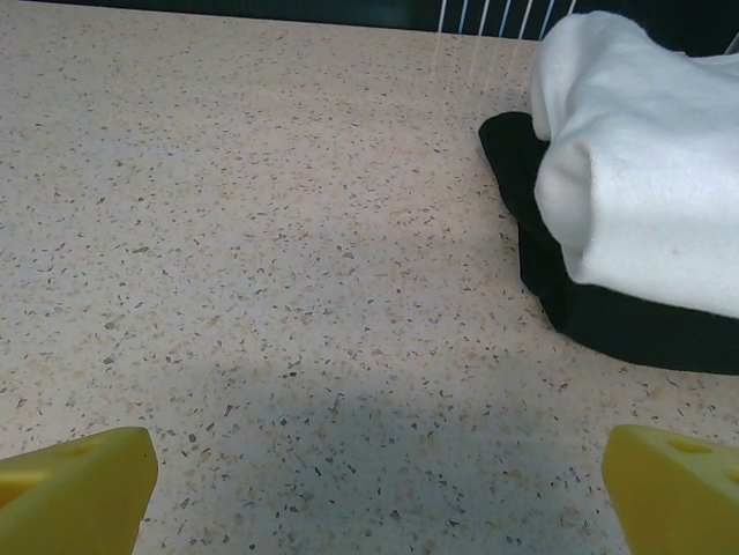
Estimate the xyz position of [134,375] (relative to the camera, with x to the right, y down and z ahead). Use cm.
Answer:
(-9.3, 3.7, 17.7)

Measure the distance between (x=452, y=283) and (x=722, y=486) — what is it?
155 millimetres

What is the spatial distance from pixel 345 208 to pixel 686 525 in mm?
202

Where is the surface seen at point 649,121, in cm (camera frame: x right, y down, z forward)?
(8.4, -4.8, 13.4)

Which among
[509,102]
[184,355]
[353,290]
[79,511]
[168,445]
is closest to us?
[79,511]

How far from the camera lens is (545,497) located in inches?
6.21

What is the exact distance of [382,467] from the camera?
0.16 meters

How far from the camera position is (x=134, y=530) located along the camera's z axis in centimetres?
8.9

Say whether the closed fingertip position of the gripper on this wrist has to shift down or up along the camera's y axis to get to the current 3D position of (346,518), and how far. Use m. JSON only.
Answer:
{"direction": "down", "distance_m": 0.044}

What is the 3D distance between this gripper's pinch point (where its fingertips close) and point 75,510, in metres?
0.05

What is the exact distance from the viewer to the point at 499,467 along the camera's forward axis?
163mm

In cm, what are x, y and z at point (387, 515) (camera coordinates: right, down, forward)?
(0.5, 7.8, 15.1)

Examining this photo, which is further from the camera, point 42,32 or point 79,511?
point 42,32

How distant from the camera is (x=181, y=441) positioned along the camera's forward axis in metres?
0.16

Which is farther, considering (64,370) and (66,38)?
(66,38)

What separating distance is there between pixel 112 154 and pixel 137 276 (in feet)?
0.34

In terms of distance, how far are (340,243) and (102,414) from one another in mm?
126

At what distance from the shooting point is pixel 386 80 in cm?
34.0

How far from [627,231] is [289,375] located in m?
0.13

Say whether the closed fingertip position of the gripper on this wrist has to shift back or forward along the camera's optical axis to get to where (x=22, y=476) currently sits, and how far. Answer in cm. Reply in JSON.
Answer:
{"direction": "back", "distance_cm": 2.1}

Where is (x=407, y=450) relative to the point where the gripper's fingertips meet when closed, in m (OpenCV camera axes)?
(0.012, 0.027, 0.073)

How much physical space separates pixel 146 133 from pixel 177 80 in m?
0.07

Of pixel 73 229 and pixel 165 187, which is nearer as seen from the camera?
pixel 73 229

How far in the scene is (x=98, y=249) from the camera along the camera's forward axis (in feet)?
0.71

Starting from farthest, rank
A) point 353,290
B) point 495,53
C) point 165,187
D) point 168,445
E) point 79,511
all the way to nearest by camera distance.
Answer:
point 495,53, point 165,187, point 353,290, point 168,445, point 79,511

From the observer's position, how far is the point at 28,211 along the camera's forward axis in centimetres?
23.0

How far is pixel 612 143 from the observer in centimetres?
13.2
